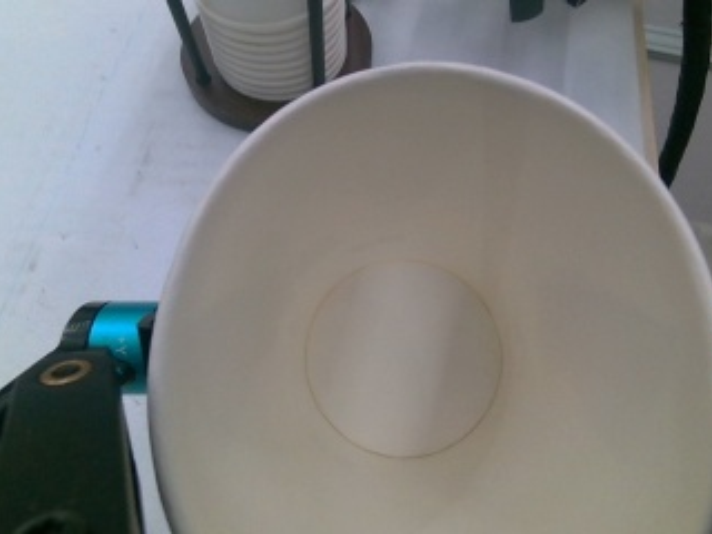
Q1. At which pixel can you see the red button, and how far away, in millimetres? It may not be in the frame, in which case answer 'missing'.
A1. missing

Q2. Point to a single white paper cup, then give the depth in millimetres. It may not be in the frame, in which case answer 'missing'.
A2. (423, 334), 116 mm

